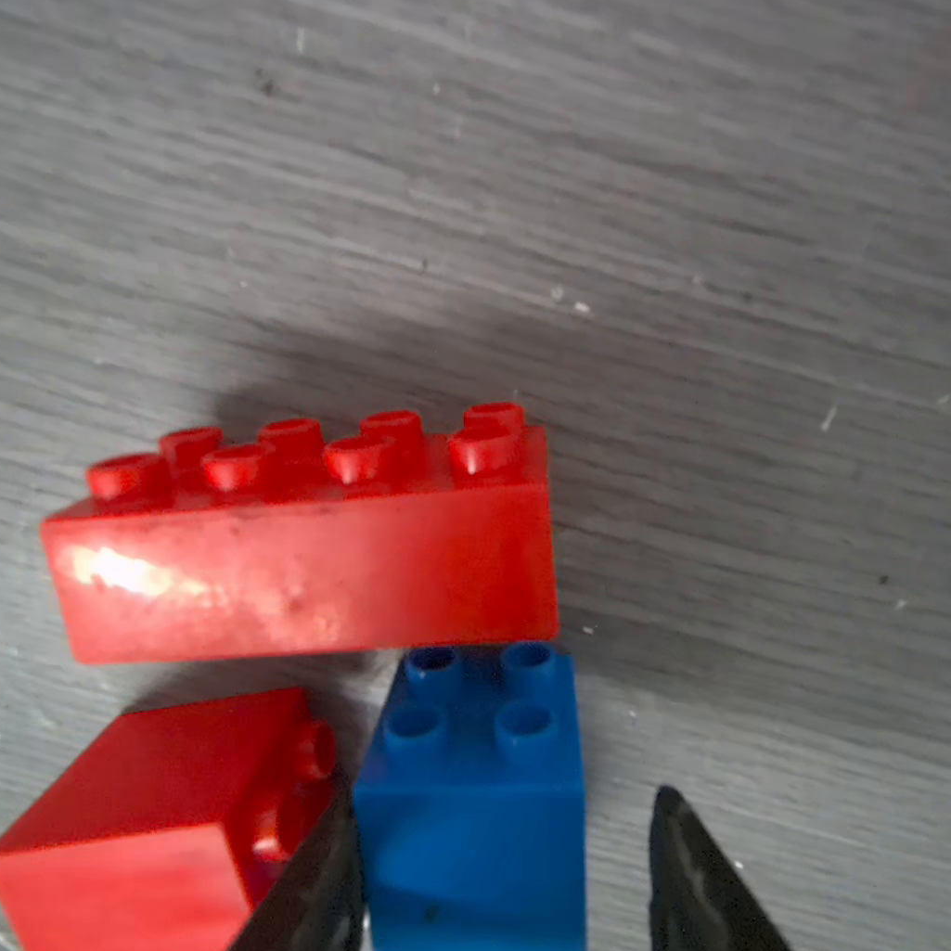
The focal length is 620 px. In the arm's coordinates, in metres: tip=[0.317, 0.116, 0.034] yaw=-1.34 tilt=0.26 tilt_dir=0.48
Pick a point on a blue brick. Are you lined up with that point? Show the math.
Blue brick: pixel (475, 865)
Spot straight below the gripper: (523, 817)
Error right in the picture ≈ -0.004 m
Error up in the picture ≈ 0.007 m (measured in the arm's xy plane; from this camera angle, the point appears below the landing spot)
Picture right, in the arm's axes = (cos(yaw), sin(yaw)) = (cos(-1.34), sin(-1.34)) = (0.229, -0.973)
Picture up, in the arm's axes = (-sin(yaw), cos(yaw)) = (0.973, 0.229)
Move = error right × picture right + error up × picture up = -0.004 × (0.229, -0.973) + 0.007 × (0.973, 0.229) = (0.006, 0.005) m
Target = tip + move = (0.317, 0.116) + (0.006, 0.005) = (0.323, 0.121) m
Length of the move = √(0.006² + 0.005²) = 0.008 m
Lined up (within 0.02 m)? 0.008 < 0.02, so yes
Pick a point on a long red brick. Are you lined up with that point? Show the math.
Long red brick: pixel (306, 564)
Spot straight below the gripper: (523, 817)
Error right in the picture ≈ -0.027 m
Error up in the picture ≈ 0.040 m
Picture right, in the arm's axes = (cos(yaw), sin(yaw)) = (cos(-1.34), sin(-1.34)) = (0.229, -0.973)
Picture up, in the arm's axes = (-sin(yaw), cos(yaw)) = (0.973, 0.229)
Move = error right × picture right + error up × picture up = -0.027 × (0.229, -0.973) + 0.040 × (0.973, 0.229) = (0.033, 0.035) m
Target = tip + move = (0.317, 0.116) + (0.033, 0.035) = (0.350, 0.151) m
Length of the move = √(0.033² + 0.035²) = 0.048 m
Lined up (within 0.02 m)? 0.048 ≥ 0.02, so no
